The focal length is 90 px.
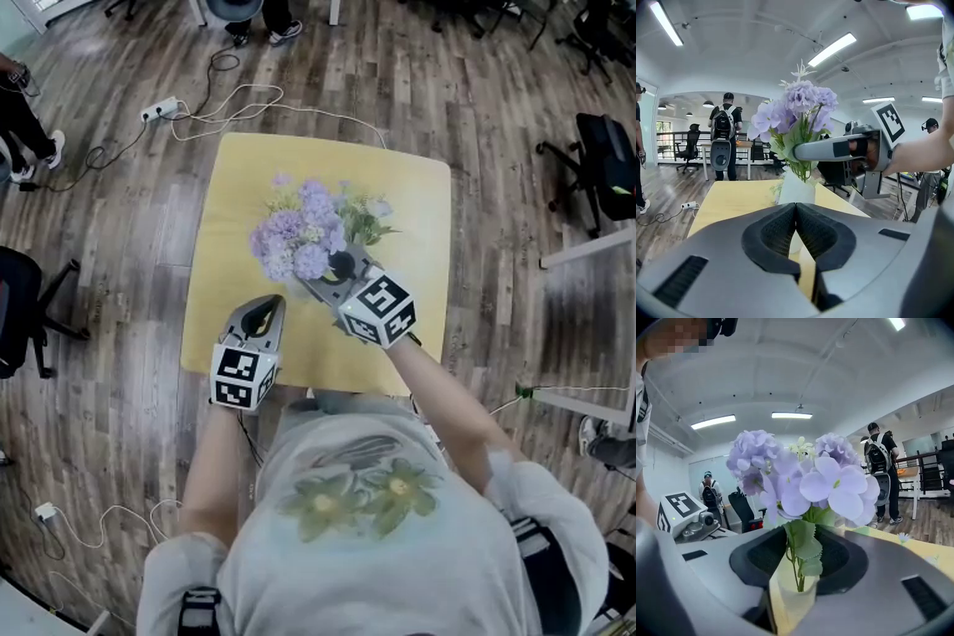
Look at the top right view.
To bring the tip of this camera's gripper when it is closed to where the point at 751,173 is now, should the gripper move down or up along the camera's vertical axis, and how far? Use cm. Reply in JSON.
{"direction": "down", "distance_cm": 32.5}

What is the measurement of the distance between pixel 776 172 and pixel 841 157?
2.654 m

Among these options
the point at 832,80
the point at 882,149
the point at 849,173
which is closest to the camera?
the point at 882,149

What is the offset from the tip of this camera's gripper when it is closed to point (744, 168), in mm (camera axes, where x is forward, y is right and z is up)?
(2468, -1502, -235)

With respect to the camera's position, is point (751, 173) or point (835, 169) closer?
point (835, 169)

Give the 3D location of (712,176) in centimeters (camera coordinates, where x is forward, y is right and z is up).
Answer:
(179.8, -195.3, -41.2)

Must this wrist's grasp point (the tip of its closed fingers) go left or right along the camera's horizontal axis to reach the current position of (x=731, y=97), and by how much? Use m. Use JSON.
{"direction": "left", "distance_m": 1.121}

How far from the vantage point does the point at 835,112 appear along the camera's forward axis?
13.734 feet

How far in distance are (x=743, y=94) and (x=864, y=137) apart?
3519 millimetres

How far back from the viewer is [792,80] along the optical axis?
2.962 metres

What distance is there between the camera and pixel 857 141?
11.4 centimetres

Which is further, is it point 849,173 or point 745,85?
point 745,85

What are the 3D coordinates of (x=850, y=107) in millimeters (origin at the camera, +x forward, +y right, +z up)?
(4708, 3314, 3087)

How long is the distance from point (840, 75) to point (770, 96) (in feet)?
9.199

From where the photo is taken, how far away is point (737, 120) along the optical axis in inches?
52.40

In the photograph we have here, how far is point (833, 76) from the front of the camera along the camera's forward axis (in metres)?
2.714

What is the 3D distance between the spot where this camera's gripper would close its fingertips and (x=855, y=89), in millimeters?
5119

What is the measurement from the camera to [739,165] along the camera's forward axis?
271.5cm

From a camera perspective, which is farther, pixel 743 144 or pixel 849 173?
pixel 743 144

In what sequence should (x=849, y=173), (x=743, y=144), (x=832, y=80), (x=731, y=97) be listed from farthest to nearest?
(x=832, y=80)
(x=743, y=144)
(x=731, y=97)
(x=849, y=173)

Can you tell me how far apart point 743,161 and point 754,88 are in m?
2.435

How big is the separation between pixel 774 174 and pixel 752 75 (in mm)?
3313

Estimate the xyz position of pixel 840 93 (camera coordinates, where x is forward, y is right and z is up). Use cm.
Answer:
(394.6, 229.1, 329.6)

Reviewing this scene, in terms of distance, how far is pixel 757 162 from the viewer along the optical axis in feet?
9.936

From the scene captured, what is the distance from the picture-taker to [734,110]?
1.264 meters

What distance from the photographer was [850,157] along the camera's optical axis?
0.381ft

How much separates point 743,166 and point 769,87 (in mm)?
2788
